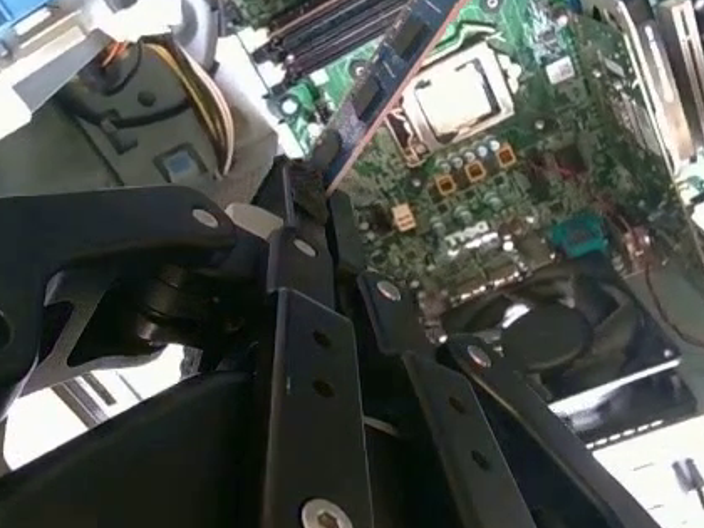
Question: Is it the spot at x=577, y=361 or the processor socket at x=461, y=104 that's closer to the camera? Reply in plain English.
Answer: The spot at x=577, y=361 is in front.

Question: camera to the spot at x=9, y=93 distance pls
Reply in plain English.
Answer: 8.1 inches.

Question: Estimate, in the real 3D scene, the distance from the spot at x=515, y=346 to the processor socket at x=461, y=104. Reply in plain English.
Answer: Looks like 5.2 inches.

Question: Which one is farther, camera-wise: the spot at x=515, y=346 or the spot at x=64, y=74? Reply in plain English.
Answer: The spot at x=515, y=346 is the more distant one.

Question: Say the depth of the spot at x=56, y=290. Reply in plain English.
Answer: Looks like 3.3 inches.

